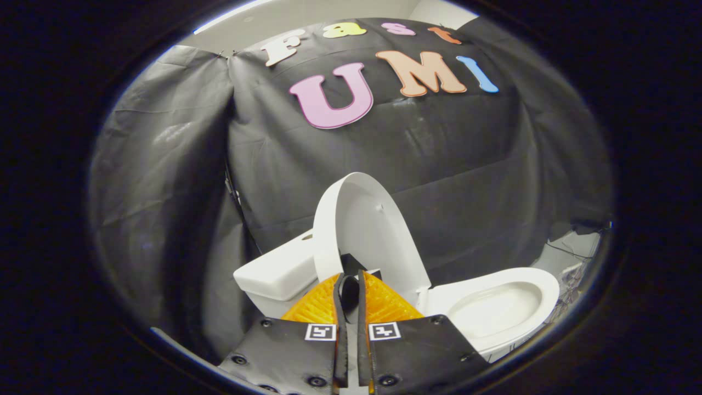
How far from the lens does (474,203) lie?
598mm

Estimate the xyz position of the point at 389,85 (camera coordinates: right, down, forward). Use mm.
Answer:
(126, -500, 511)

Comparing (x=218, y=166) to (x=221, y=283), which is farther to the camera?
(x=218, y=166)

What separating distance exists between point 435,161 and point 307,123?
1.578ft

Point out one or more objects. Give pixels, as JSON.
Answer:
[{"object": "tank", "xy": [277, 272]}, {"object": "white toilet lid", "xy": [361, 225]}]

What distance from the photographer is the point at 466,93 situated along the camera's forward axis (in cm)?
49.6

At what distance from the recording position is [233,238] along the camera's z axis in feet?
1.577

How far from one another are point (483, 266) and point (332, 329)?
0.870 metres

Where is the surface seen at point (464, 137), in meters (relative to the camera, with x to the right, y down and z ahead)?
(0.419, -0.296, 0.549)

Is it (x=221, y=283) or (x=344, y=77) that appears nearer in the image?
(x=221, y=283)

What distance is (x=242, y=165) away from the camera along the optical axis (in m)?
0.565

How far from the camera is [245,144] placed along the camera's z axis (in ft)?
1.841

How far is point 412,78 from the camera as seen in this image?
0.490 meters

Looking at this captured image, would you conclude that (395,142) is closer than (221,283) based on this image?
No

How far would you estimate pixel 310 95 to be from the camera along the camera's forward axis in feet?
1.768

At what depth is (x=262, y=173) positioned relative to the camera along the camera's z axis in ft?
1.896

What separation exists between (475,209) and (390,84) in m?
0.639

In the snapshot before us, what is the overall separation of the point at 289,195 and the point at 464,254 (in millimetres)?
739
